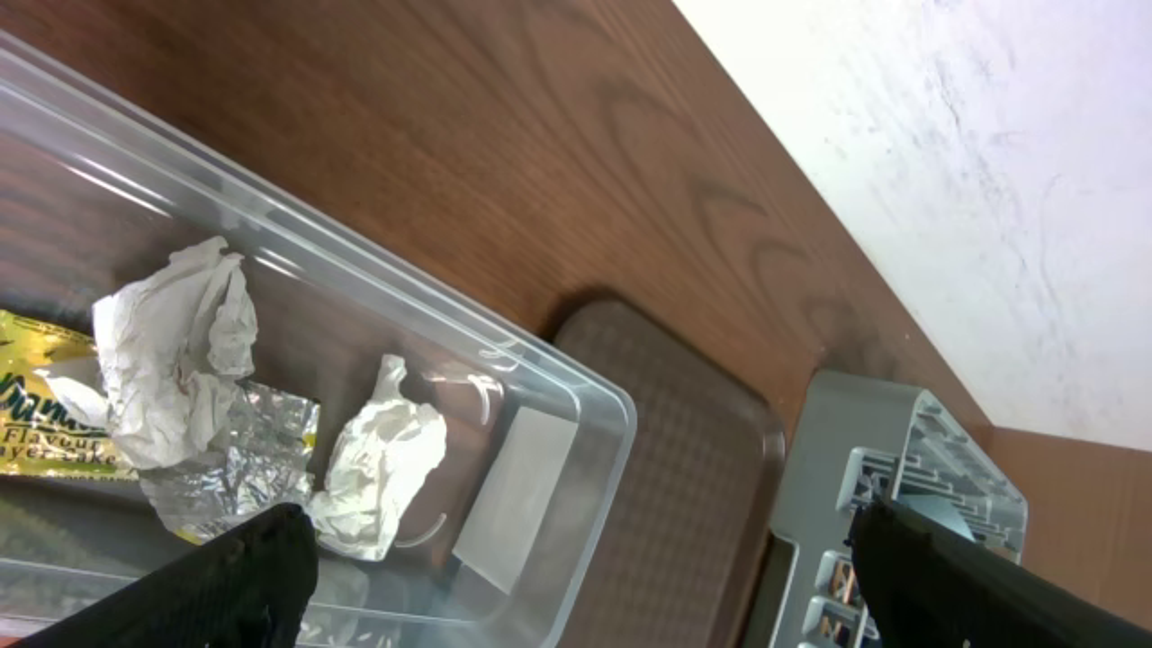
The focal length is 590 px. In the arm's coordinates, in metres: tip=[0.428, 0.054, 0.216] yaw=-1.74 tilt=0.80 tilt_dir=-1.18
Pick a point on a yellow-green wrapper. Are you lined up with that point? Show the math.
Yellow-green wrapper: at (49, 447)
Where the gripper would land if lowered vertically: (257, 376)
Offset right in the image: about -0.068 m
Offset up in the image: about -0.021 m
Image right, in the arm's axes = (cos(yaw), sin(yaw)) = (cos(-1.74), sin(-1.74)) = (-0.168, -0.986)
Image up, in the arm's axes = (-sin(yaw), cos(yaw)) = (0.986, -0.168)
Move = offset right * image right + offset up * image up = -0.068 * (-0.168, -0.986) + (-0.021) * (0.986, -0.168) = (-0.009, 0.071) m
Target = tip + move = (0.428, 0.054) + (-0.009, 0.071) = (0.419, 0.125) m
Distance to move = sqrt((-0.009)^2 + 0.071^2) = 0.072 m
Lined up (within 0.02 m)? 0.072 >= 0.02, so no
